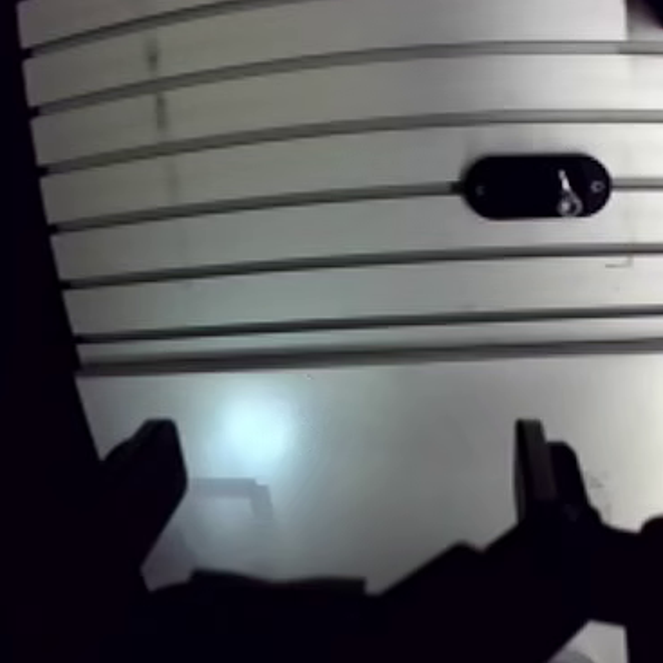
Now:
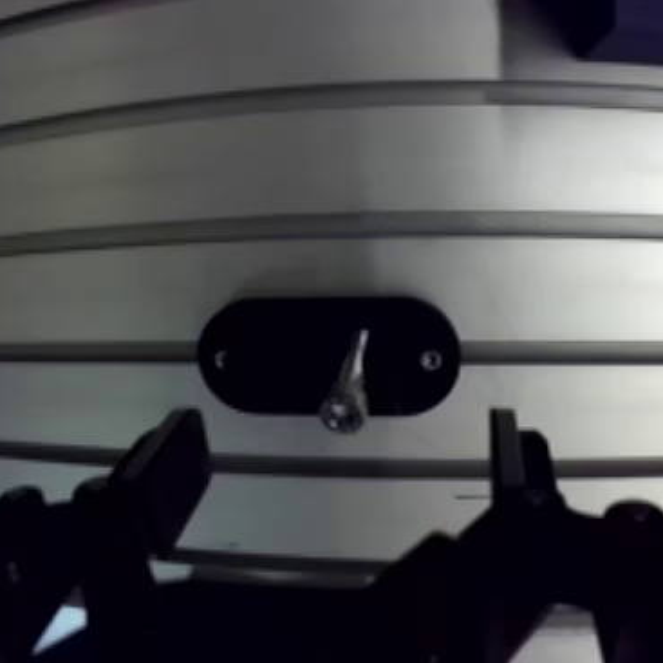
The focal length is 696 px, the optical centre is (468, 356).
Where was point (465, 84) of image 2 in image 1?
[607, 42]
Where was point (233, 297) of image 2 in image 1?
[482, 156]
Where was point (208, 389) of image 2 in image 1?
[470, 207]
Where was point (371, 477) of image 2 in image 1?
[557, 257]
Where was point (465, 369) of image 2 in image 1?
[613, 192]
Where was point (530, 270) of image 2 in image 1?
[644, 140]
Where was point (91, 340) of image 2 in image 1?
[384, 185]
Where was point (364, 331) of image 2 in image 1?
[561, 170]
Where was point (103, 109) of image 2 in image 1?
[394, 48]
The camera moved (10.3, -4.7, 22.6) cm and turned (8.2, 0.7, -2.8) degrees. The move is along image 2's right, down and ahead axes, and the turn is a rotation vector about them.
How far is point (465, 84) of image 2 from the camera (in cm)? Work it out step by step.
Match in image 1: (607, 42)
Lens distortion: too large to triangulate
Estimated depth ~ 24.5 cm
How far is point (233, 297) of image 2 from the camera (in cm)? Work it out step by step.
Match in image 1: (482, 156)
Lens distortion: too large to triangulate
Estimated depth ~ 26.5 cm
